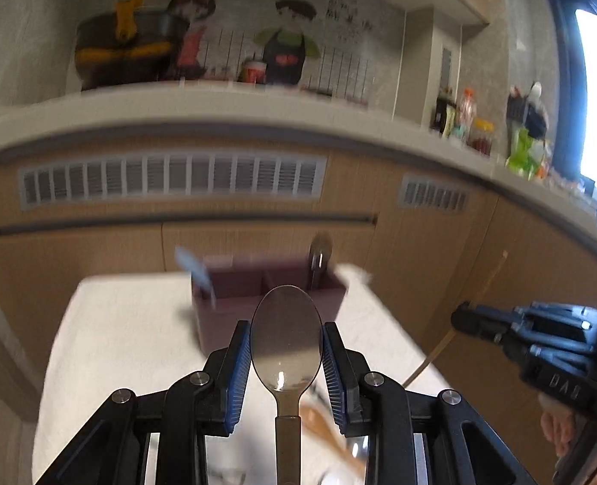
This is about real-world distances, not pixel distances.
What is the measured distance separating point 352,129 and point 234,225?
271mm

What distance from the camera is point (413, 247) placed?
2.135 ft

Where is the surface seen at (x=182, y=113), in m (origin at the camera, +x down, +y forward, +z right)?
(-0.191, 0.328, -0.167)

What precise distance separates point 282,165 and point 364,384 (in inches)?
16.26

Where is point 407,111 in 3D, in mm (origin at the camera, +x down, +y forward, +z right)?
(-572, 982, 477)

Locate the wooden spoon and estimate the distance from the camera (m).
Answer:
(329, 438), 0.228 m

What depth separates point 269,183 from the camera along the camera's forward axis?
17.73 inches

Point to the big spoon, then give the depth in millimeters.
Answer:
(286, 342), 109 millimeters

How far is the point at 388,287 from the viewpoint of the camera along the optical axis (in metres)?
0.690

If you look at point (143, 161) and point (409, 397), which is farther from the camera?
point (143, 161)

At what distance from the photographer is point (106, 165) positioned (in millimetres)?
332

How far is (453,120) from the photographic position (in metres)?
0.829

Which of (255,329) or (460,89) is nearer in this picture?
(255,329)

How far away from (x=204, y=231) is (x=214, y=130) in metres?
0.177

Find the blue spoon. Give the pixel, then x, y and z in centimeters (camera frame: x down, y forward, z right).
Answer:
[194,273], at (3.4, 27.4, -11.4)

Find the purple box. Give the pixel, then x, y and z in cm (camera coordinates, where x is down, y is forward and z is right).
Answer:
(227, 319), at (8.4, 27.0, -7.7)

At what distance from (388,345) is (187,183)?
0.415 meters

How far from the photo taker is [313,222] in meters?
0.522

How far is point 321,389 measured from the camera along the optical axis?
0.963ft

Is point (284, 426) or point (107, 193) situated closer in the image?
point (284, 426)

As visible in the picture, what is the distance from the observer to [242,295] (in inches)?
13.67
